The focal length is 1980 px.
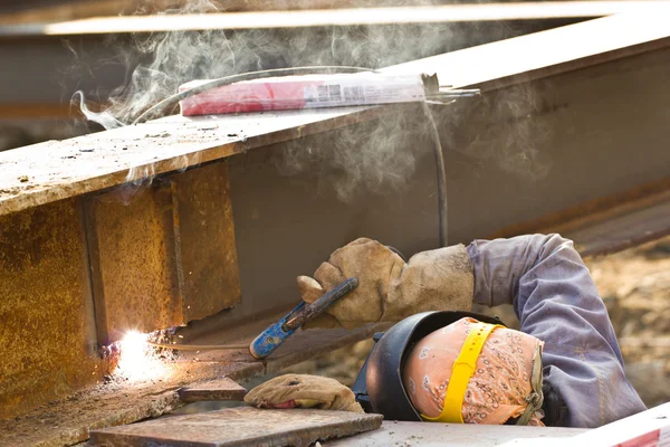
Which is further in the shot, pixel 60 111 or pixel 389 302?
pixel 60 111

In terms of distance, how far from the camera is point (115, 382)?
16.8 feet

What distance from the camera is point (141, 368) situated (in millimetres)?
5340

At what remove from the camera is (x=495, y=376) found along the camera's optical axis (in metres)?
4.40

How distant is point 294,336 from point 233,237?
37cm

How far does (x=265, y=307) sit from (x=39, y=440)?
6.14ft

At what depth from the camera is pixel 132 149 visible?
512cm

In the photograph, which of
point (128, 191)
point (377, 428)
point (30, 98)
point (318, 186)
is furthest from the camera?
point (30, 98)

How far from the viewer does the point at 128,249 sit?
16.9ft

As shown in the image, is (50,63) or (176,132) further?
(50,63)

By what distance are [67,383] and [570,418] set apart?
123 cm

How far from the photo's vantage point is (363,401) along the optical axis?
16.4ft

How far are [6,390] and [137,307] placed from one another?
0.73m

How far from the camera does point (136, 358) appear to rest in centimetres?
539

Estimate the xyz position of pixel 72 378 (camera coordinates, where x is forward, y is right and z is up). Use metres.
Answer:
(4.91, -0.65, -0.38)

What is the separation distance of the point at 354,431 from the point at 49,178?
895 millimetres

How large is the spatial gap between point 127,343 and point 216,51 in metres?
8.46

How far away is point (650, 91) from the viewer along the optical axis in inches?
340

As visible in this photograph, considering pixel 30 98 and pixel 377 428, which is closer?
pixel 377 428

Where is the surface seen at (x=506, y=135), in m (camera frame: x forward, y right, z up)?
(7.54, 0.65, 0.33)

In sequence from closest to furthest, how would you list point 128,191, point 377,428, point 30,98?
point 377,428, point 128,191, point 30,98

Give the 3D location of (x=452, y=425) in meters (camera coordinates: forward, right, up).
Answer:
(4.34, 0.26, -0.44)

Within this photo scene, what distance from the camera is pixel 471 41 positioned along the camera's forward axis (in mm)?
13633
